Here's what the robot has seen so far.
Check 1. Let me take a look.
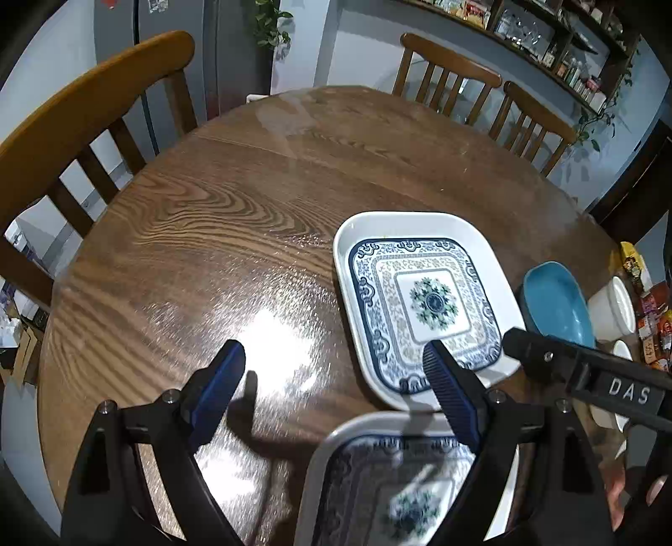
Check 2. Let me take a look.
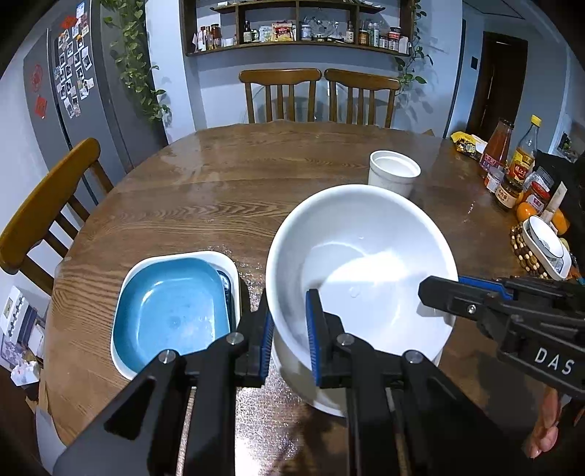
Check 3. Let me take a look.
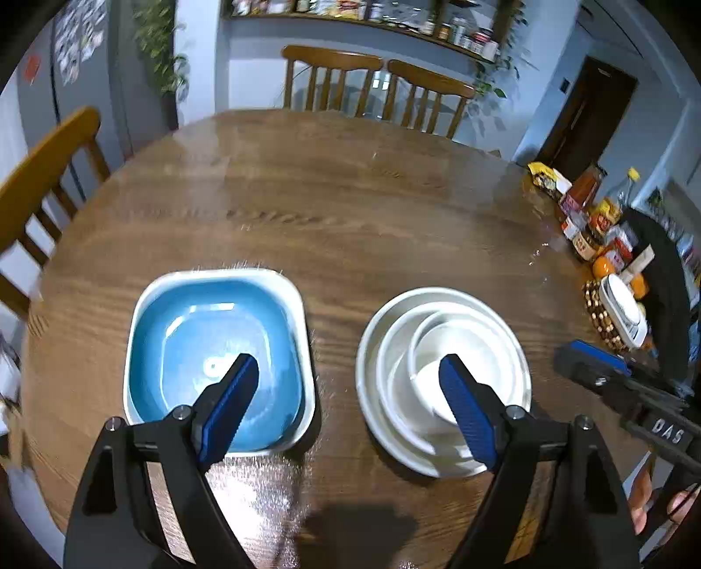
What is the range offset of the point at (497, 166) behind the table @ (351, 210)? 25.3 centimeters
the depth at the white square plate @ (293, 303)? 21.0 centimeters
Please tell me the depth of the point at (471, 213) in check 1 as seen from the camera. 26.8 centimeters
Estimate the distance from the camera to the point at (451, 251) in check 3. 32.7 centimeters
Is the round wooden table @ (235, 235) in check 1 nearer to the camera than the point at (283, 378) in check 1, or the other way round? The point at (283, 378) in check 1
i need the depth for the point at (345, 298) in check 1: 16.3 centimeters
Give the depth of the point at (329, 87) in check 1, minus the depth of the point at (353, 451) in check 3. 22.1 centimeters
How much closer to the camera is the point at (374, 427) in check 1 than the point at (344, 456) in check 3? 4.6 centimeters
